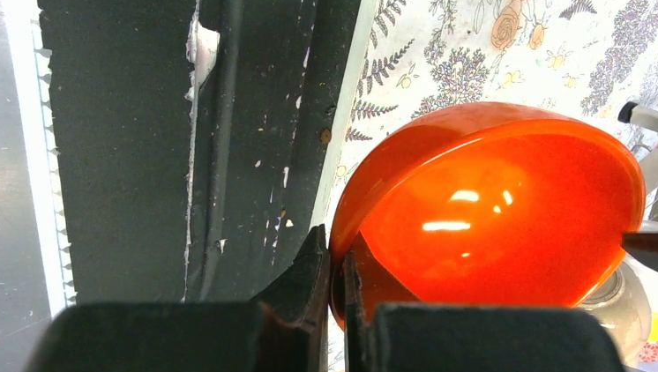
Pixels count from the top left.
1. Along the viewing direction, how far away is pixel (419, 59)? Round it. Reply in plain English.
About 25 centimetres.
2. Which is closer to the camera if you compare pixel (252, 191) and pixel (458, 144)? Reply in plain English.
Pixel (458, 144), it seems.
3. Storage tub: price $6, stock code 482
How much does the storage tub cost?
It costs $6.
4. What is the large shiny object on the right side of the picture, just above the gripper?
Bowl
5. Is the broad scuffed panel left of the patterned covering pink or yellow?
Black
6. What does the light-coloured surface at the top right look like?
It is a pale covering printed with ferns, other plants and bees.
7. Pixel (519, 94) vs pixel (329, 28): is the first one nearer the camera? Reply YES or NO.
NO.
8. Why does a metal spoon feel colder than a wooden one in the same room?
Metal conducts heat away from your hand faster than wood does.
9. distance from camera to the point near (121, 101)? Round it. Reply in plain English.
The camera is 18 centimetres from the point near (121, 101).
